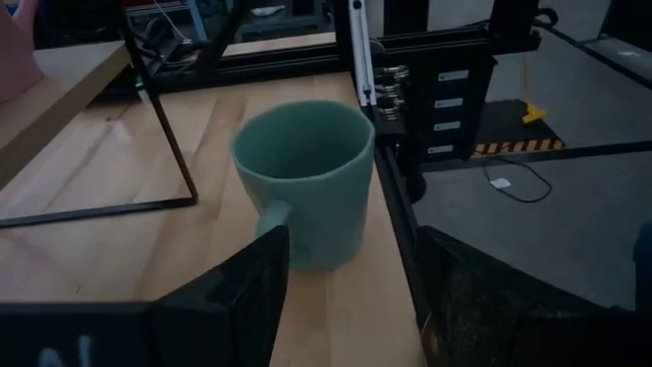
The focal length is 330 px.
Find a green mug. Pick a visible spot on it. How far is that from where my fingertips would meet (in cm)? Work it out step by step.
Where the fingertips would meet: pixel (358, 244), depth ≈ 11.0 cm
Green mug: pixel (302, 147), depth ≈ 24.4 cm
Ahead = object depth - fingertip depth = 24.4 - 11.0 = 13.4 cm
Right of the fingertips ≈ -2.9 cm
Down from the fingertips ≈ -4.8 cm
Straight-line distance = sqrt(ahead^2 + right^2 + down^2) = sqrt(13.4^2 + (-2.9)^2 + (-4.8)^2) = 14.5 cm
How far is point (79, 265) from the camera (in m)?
0.27
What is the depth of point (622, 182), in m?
1.39
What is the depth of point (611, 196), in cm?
133.7
